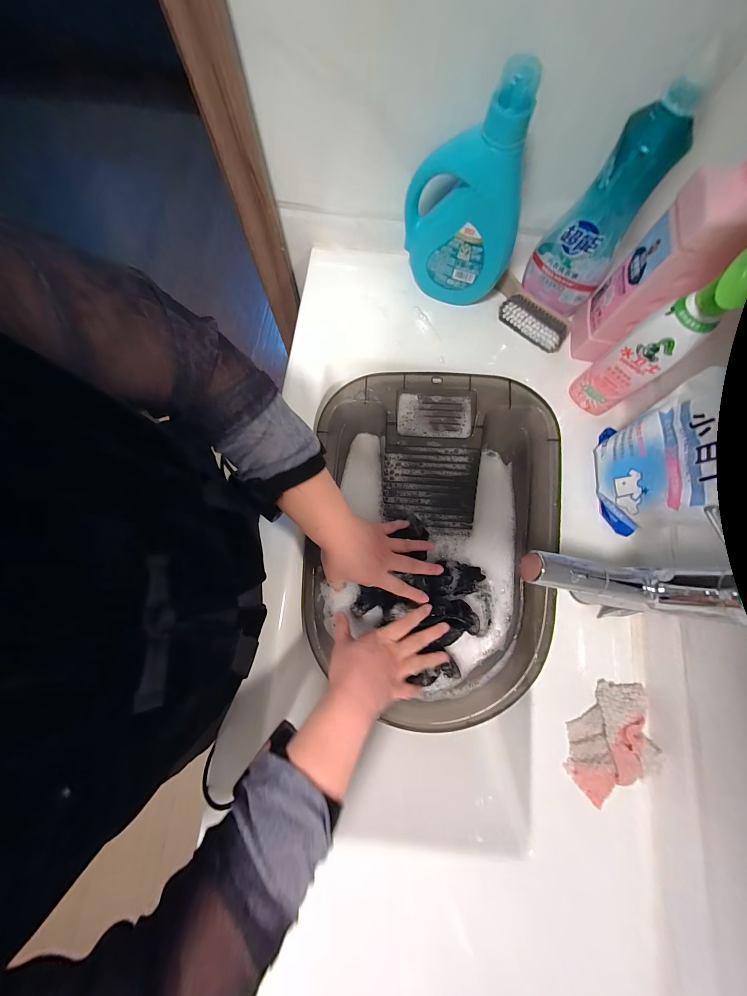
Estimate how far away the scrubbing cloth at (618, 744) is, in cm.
36.6
